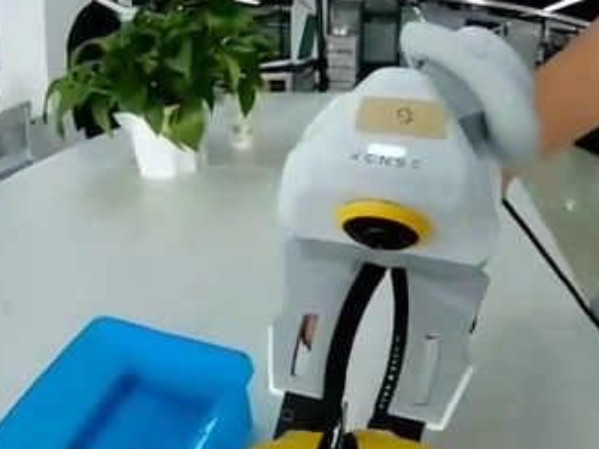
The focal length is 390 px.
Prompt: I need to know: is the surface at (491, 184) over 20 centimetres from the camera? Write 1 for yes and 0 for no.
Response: 0

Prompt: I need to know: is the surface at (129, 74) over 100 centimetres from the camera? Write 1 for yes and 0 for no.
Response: 0

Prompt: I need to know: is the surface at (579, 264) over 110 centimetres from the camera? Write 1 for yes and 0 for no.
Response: 1

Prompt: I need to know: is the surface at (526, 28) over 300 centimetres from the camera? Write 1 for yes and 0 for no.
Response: 1

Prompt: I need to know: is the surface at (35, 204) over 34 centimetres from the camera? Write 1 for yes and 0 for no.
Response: 1

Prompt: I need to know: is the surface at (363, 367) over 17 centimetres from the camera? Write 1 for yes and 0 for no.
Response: 1

